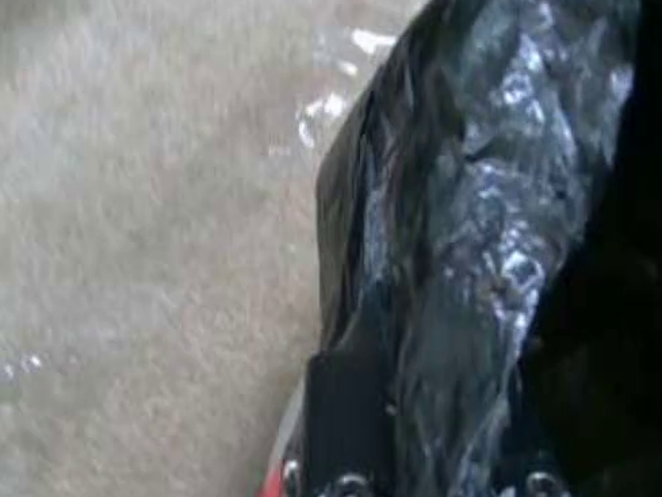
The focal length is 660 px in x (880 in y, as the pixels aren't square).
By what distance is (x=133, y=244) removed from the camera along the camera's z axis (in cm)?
37.8

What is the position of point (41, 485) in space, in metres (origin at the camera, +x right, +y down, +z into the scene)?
(-0.141, 0.087, 0.316)

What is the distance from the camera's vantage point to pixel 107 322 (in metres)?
0.357

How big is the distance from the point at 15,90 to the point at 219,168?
0.399 feet

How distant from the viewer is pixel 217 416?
35.4 centimetres

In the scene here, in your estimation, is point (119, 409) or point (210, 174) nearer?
point (119, 409)

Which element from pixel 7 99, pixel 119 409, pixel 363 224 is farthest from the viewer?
pixel 7 99

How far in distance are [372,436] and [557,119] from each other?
4.9 cm

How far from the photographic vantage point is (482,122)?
0.358 feet

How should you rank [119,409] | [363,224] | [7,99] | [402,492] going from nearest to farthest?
[402,492] → [363,224] → [119,409] → [7,99]

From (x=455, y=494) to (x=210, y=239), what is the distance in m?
0.317

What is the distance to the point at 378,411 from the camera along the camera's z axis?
10.9 cm

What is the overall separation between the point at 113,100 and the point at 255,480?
195mm

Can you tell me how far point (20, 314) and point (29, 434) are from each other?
50mm

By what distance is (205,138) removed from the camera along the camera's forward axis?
1.375 ft

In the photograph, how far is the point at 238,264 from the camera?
1.288 ft

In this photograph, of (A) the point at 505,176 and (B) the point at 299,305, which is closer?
(A) the point at 505,176

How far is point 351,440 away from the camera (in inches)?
4.15

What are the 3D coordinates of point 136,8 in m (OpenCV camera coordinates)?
(-0.126, -0.115, 0.442)

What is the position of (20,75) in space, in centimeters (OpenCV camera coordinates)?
(-18.2, -7.5, 39.9)

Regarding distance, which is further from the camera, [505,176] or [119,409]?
[119,409]

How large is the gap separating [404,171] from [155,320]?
0.886 feet

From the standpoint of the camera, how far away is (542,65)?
112 mm
